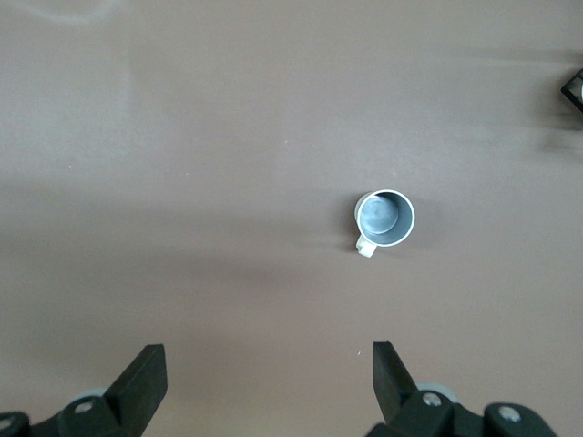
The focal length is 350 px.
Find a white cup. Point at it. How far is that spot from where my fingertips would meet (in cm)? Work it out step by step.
Where the fingertips would meet: at (270, 348), depth: about 16.4 cm
White cup: at (383, 211), depth: about 58.8 cm
Ahead = object depth - fingertip depth = 58.8 - 16.4 = 42.4 cm
Right of the fingertips: about 16.1 cm
Down from the fingertips: about -7.4 cm
Total distance = sqrt(ahead^2 + right^2 + down^2) = sqrt(42.4^2 + 16.1^2 + (-7.4)^2) = 46.0 cm
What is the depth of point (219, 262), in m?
0.640
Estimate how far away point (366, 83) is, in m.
0.579
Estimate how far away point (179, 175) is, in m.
0.630
